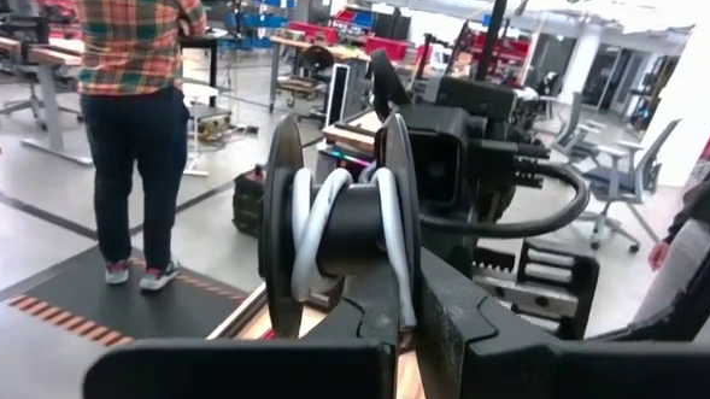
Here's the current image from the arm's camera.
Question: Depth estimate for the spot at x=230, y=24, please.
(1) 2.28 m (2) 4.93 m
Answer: (2)

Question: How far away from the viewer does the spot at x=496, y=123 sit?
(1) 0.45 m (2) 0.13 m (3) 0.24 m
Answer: (3)

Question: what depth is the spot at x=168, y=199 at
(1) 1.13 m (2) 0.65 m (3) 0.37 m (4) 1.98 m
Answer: (4)

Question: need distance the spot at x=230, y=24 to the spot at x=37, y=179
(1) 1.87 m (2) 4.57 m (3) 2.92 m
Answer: (3)

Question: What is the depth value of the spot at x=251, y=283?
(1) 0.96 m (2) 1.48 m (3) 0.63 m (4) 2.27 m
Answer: (4)

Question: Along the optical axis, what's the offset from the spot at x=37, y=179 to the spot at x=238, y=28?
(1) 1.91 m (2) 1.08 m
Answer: (1)

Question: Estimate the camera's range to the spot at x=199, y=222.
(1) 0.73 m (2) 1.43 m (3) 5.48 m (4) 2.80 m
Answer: (4)

